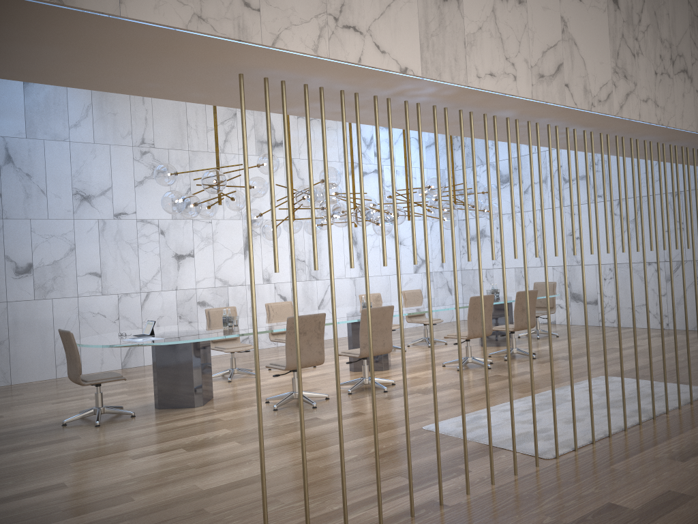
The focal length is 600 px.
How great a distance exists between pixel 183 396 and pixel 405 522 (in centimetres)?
400

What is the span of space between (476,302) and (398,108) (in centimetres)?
465

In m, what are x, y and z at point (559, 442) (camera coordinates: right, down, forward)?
(1.64, 1.40, 4.71)

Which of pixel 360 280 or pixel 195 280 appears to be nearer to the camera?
pixel 195 280

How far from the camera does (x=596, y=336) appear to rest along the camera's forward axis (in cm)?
1073

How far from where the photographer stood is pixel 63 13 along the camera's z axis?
231 cm

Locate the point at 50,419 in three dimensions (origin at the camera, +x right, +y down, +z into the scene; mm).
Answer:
(-3269, 1722, 6626)

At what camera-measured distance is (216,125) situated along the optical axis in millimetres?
7453

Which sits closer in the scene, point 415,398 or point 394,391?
point 415,398

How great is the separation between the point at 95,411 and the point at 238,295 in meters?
5.09

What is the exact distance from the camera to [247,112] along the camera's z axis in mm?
11682

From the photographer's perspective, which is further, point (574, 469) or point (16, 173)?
point (16, 173)

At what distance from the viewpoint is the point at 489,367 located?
8.15 metres

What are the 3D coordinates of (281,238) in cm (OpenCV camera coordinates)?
(-135, -47, 1202)

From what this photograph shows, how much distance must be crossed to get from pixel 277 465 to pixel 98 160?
7.22m

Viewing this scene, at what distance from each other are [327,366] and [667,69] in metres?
6.00

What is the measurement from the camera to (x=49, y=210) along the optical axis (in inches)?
374

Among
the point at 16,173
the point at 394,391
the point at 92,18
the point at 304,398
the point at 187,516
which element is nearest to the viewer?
the point at 92,18

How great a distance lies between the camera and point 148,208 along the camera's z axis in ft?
34.3

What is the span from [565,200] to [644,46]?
26.8 feet

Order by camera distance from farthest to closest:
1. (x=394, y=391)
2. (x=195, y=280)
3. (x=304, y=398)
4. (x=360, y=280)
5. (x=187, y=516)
(x=360, y=280), (x=195, y=280), (x=394, y=391), (x=304, y=398), (x=187, y=516)

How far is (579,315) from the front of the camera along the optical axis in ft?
41.3

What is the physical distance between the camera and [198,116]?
36.3 feet
